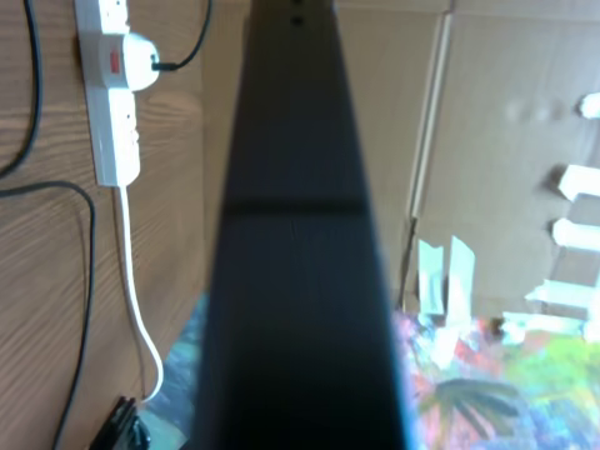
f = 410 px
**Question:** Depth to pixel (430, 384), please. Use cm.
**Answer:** 96.1

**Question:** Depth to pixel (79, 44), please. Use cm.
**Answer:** 36.8

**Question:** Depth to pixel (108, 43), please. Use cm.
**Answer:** 35.7

